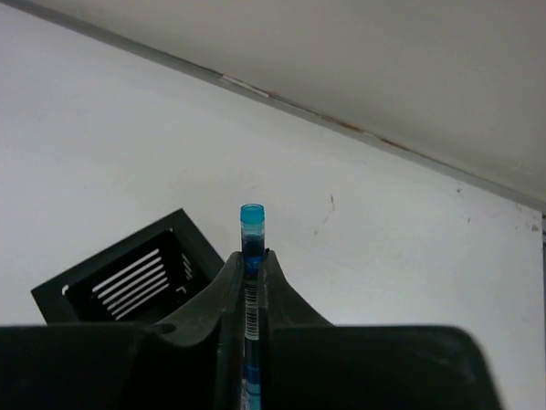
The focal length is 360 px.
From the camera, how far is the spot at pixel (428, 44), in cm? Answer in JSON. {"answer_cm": 41.1}
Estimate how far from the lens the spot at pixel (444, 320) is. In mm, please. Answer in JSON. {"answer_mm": 360}
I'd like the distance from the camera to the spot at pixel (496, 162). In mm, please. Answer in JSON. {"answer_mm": 482}
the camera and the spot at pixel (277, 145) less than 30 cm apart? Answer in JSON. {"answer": false}
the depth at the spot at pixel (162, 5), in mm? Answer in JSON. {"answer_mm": 509}
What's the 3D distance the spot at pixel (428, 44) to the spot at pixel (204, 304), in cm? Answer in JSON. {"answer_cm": 42.9}
